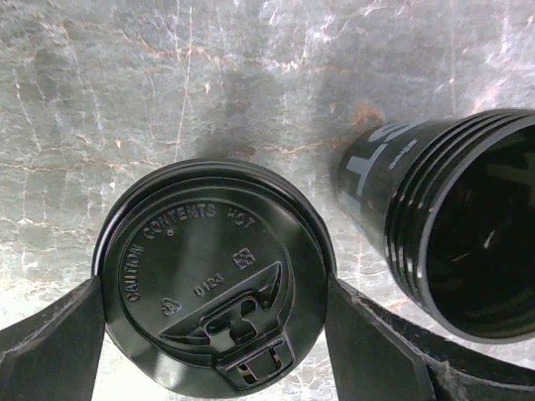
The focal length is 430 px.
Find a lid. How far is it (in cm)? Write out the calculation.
Location: (214, 263)
Edges: (186, 394), (235, 161)
Size in the image = √((235 − 186)² + (394 − 161)²) = 238 px
Real size ≈ 8.4 cm
Depth = focal length × real size / size in the image = 430 × 8.4 / 238 = 15.2 cm
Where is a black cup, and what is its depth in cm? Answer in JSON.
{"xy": [489, 198], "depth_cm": 21.8}
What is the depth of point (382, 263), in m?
0.28
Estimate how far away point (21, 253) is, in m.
0.25
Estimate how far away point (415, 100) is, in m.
0.25
